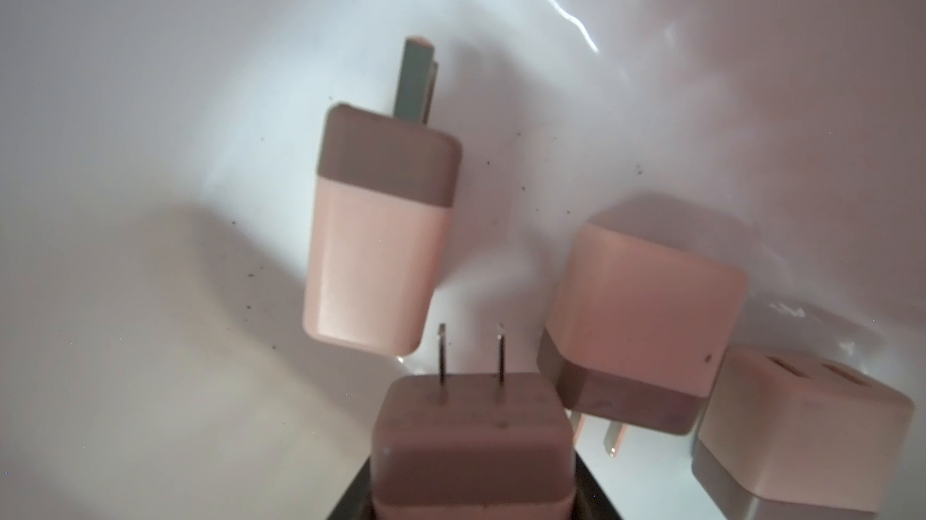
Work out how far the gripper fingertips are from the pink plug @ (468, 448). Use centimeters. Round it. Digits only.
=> 3
